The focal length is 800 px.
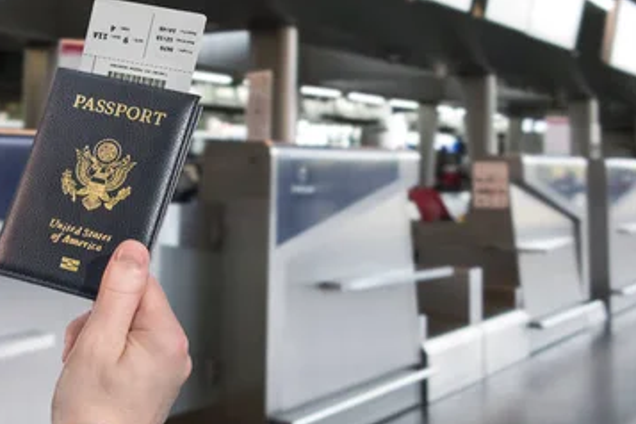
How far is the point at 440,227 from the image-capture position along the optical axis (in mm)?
6301

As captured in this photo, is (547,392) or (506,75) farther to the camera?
(506,75)

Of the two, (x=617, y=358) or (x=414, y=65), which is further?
(x=414, y=65)

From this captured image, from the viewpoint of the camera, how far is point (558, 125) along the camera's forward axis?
6.66m

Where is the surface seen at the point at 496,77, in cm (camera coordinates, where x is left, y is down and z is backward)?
(-329, -247, -1512)

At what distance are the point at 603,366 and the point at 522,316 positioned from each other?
1.98 ft

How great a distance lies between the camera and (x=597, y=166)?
24.3ft

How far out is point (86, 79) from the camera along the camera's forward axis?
0.72m

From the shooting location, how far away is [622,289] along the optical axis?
23.7 feet

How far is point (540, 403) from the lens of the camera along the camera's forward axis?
14.3 feet

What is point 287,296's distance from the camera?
11.0ft

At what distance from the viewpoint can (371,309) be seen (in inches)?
154

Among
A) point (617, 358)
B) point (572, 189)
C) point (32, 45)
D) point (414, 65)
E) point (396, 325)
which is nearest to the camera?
point (396, 325)

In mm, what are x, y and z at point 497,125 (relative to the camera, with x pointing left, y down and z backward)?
(-6614, -3154, -29993)

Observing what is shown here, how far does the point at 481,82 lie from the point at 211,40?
477 centimetres

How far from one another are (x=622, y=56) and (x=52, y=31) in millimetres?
6626

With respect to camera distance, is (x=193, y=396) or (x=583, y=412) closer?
(x=193, y=396)

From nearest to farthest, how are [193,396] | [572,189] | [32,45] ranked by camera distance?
[193,396] < [572,189] < [32,45]

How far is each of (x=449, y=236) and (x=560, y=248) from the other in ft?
2.95

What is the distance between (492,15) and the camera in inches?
230

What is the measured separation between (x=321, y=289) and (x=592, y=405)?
5.87 ft

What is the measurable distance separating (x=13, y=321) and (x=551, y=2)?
5561 mm

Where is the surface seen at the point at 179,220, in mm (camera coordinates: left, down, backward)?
(570, 34, -3280)
